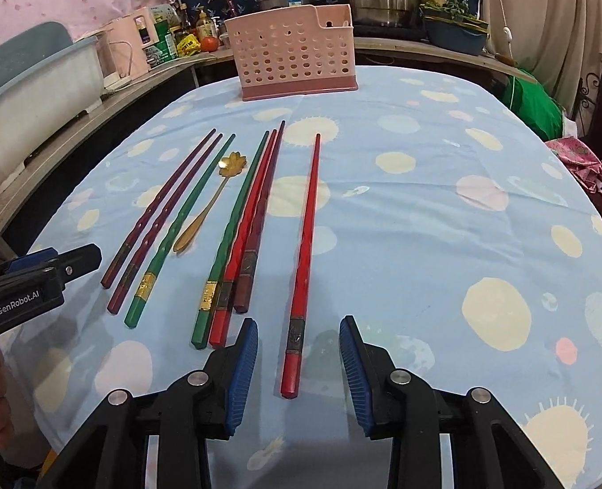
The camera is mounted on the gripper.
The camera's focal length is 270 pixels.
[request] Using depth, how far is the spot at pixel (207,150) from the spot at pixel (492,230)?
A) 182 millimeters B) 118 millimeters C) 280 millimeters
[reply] C) 280 millimeters
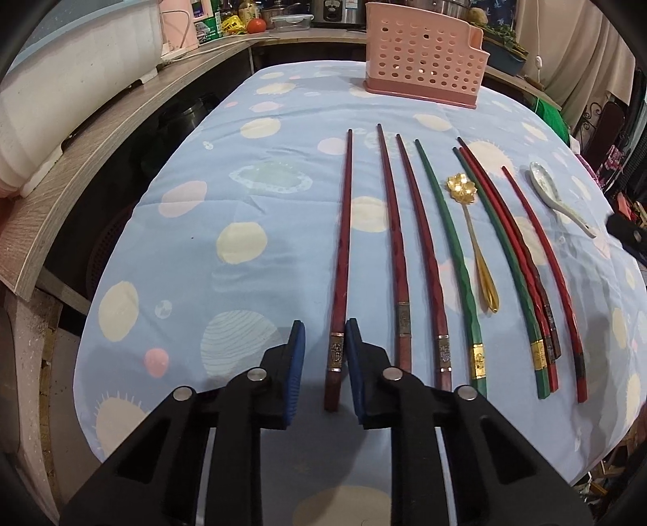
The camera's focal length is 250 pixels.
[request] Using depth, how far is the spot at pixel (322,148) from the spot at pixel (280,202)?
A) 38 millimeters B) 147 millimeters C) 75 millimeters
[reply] C) 75 millimeters
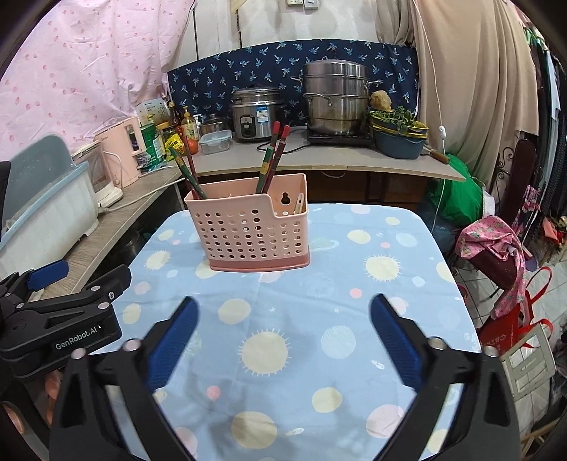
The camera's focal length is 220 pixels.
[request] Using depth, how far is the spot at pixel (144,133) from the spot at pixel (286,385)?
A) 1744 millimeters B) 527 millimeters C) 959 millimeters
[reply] C) 959 millimeters
